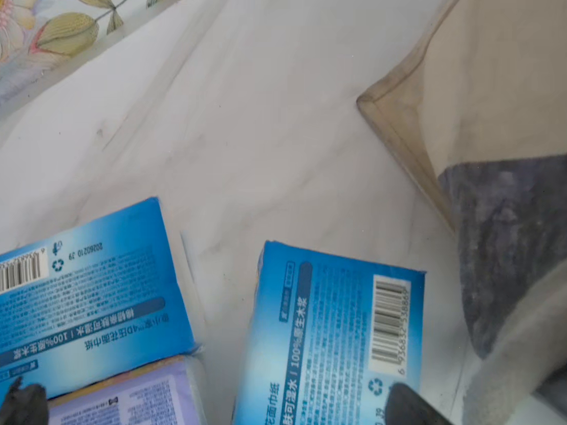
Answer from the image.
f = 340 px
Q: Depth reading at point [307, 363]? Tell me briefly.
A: Estimated at 18 cm.
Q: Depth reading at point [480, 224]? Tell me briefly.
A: Estimated at 18 cm.
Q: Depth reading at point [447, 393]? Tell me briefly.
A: Estimated at 25 cm.
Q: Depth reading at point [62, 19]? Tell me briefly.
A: Estimated at 31 cm.
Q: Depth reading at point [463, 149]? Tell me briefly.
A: Estimated at 19 cm.
